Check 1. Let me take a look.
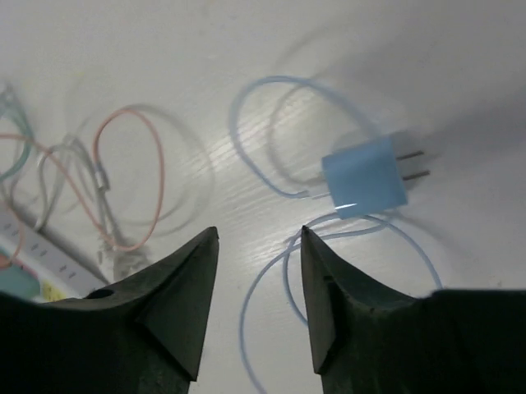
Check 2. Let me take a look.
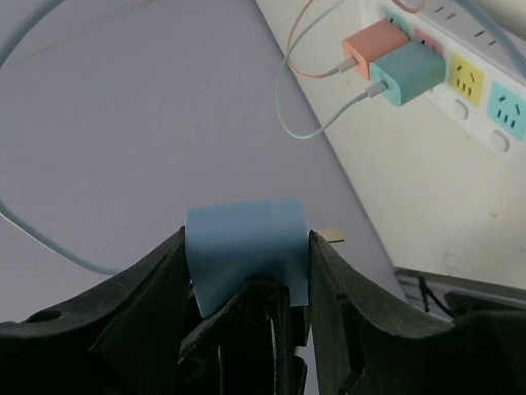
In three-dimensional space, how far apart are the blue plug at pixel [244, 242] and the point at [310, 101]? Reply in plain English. 27.7 inches or so.
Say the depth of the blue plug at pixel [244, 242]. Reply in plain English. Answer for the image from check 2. Looks like 5.3 inches.
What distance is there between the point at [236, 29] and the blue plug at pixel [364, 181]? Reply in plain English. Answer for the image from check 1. It's about 5.2 inches.
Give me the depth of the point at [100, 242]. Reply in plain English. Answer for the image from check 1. Looks like 12.3 inches.
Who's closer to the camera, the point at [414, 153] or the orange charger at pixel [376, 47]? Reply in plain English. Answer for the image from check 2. The orange charger at pixel [376, 47] is in front.
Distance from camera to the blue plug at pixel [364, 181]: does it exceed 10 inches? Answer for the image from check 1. no
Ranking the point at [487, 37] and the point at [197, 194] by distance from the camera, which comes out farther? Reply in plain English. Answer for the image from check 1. The point at [197, 194] is deeper.
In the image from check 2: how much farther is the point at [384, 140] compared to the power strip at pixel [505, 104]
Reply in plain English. 11.4 inches, approximately.
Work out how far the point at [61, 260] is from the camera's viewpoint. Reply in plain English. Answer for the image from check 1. About 13.5 inches from the camera.
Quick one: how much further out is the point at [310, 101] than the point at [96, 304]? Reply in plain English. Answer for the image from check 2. Roughly 28.2 inches farther from the camera.
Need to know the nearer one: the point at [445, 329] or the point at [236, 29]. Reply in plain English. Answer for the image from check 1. Looks like the point at [445, 329].
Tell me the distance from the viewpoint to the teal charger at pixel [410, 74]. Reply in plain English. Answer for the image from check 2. The camera is 12.2 inches from the teal charger at pixel [410, 74].
